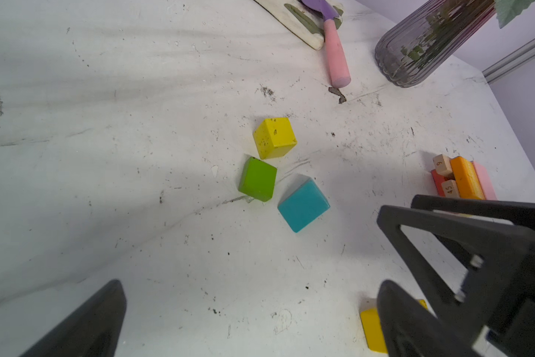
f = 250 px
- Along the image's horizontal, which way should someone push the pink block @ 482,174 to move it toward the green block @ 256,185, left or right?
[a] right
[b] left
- [b]
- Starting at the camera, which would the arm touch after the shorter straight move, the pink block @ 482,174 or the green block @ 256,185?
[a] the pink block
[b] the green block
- [b]
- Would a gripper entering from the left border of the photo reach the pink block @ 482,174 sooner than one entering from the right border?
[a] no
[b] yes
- [a]
